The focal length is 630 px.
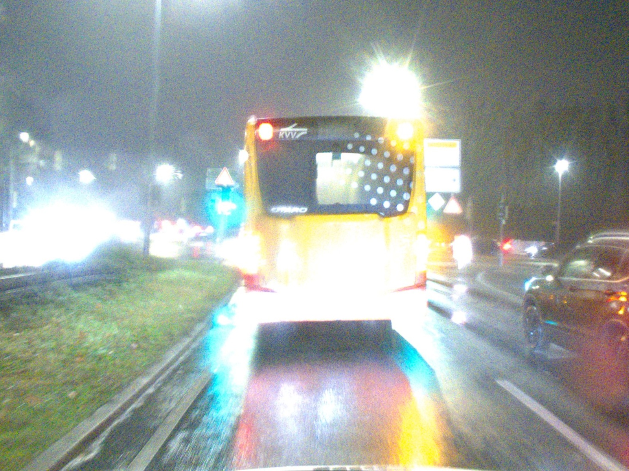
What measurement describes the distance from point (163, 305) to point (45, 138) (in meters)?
44.8

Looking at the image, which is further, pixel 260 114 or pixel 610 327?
pixel 260 114

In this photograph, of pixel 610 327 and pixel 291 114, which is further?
pixel 291 114

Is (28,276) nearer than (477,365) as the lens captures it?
No

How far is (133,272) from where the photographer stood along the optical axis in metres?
13.9

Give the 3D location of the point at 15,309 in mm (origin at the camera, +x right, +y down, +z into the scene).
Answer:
(-3812, 896, 8191)

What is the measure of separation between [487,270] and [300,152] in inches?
733

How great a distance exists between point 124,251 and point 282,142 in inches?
274

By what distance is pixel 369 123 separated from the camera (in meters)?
8.15

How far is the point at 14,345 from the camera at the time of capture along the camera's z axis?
694cm

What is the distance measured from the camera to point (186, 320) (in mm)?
10571

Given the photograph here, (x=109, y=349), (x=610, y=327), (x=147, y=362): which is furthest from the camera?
(x=109, y=349)

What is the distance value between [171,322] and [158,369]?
11.4 feet

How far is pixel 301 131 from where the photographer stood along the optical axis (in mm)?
8091

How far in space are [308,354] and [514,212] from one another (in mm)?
25252

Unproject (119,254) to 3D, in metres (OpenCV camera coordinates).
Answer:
(-4.16, 0.38, 13.70)

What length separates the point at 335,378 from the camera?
8.00 meters

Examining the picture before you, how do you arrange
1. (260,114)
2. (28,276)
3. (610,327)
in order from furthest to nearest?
(28,276) → (260,114) → (610,327)

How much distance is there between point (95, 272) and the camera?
39.7 ft

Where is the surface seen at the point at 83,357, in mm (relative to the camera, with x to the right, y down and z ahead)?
(-2533, 1282, 7044)

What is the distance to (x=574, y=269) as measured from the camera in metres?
7.62

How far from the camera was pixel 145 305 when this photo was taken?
1121 cm

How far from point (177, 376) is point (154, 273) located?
10764 mm
